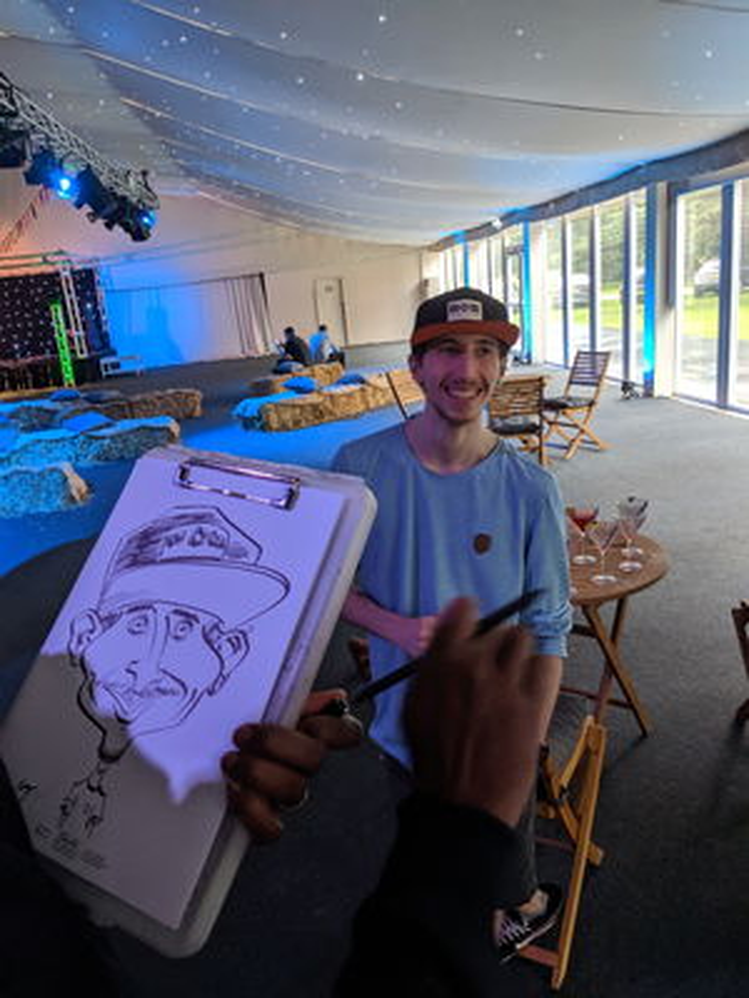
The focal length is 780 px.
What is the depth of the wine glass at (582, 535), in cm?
270.7
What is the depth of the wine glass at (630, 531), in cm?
275.7
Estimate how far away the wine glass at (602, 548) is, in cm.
253.1
